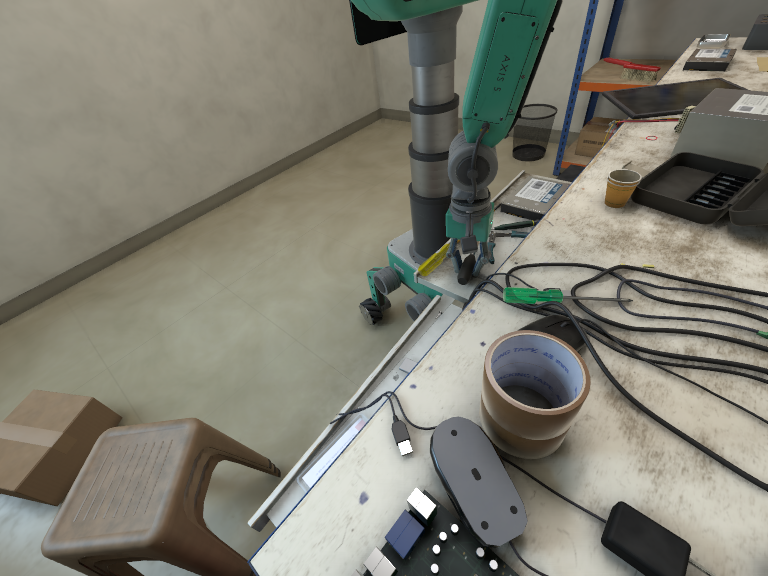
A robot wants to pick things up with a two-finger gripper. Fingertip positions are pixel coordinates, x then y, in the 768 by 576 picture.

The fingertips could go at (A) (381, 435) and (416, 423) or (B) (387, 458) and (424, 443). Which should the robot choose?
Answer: A

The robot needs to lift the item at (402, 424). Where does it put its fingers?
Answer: [[382, 439], [416, 425]]

